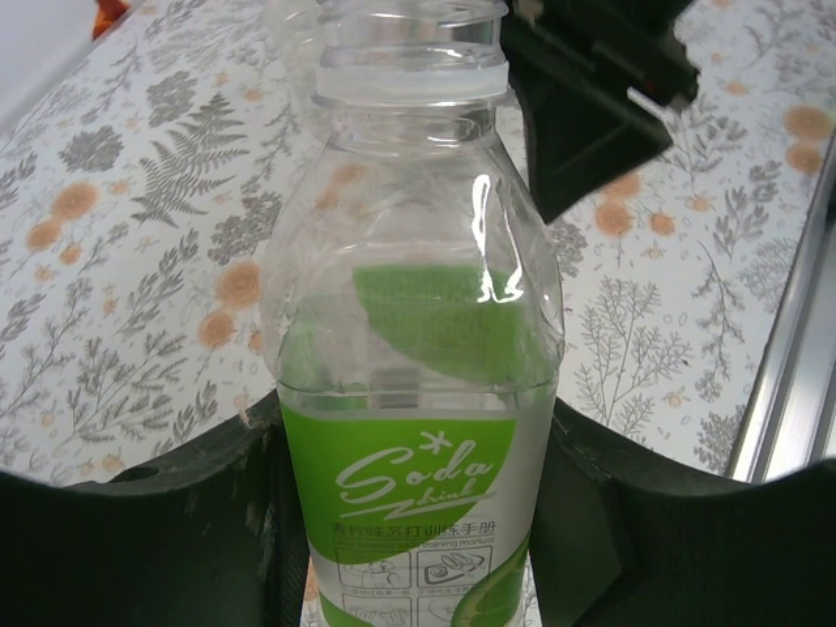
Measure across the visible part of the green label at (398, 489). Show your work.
Actual size ~ 3.8 cm
Endpoints: (297, 484), (494, 494)
Apparent size = sqrt((494 - 297)**2 + (494 - 484)**2) = 197 px
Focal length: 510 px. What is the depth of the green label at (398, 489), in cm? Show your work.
Distance from the camera = focal length * actual size / apparent size = 510 * 3.8 / 197 = 9.8 cm
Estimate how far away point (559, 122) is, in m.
0.219
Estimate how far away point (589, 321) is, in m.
0.385
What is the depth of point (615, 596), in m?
0.066
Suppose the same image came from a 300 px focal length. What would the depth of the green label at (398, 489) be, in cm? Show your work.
Distance from the camera = focal length * actual size / apparent size = 300 * 3.8 / 197 = 5.8 cm
